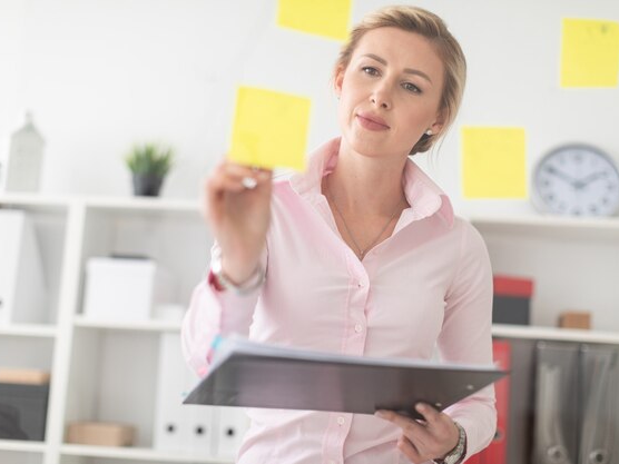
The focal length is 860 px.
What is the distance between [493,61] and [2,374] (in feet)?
4.86

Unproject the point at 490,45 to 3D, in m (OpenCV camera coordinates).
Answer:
(0.38, -0.39, 1.80)

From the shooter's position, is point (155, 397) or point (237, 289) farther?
point (155, 397)

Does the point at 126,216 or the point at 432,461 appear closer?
the point at 432,461

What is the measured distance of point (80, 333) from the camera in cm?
235

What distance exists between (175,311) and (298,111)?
141 centimetres

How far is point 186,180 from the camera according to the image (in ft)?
8.44

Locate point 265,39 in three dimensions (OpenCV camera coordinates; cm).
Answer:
(-10, -43, 192)

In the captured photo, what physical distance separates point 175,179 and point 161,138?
5.3 inches

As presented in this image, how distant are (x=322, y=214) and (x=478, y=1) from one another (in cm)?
70

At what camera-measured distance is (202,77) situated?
234 cm

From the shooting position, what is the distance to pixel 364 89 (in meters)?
1.02

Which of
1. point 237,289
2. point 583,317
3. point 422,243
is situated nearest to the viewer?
point 237,289

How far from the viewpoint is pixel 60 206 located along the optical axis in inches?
96.7

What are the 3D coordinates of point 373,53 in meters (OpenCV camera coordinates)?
(0.08, -0.22, 1.05)

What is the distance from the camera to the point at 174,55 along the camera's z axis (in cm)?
235

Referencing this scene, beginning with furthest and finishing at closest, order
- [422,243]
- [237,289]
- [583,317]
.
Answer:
[583,317] > [422,243] > [237,289]

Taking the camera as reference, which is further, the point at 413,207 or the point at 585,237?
the point at 585,237

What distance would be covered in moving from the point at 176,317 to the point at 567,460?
111 centimetres

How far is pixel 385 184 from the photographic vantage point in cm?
110

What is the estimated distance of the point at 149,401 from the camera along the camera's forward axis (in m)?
2.39

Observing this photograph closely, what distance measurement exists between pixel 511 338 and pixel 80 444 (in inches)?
47.2

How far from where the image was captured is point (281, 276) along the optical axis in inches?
38.2
